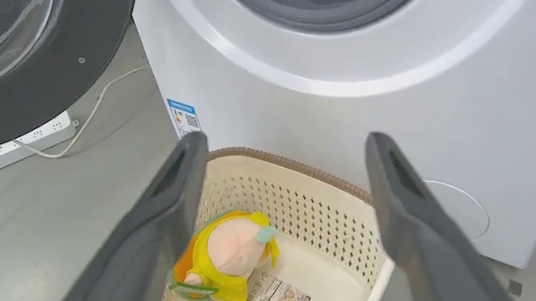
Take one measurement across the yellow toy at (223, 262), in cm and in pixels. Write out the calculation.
True size ≈ 12.9 cm
Endpoints: (197, 298), (262, 213)
Apparent size = √((262 - 197)² + (298 - 213)²) = 107 px
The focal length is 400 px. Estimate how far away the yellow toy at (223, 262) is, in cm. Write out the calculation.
Distance = focal length · true size / apparent size = 400 · 12.9 / 107 = 48.2 cm
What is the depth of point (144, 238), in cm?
7.9
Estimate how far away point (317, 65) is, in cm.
50.1
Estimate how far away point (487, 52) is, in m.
0.359
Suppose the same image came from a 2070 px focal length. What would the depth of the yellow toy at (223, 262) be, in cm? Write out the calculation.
Distance = focal length · true size / apparent size = 2070 · 12.9 / 107 = 249.6 cm
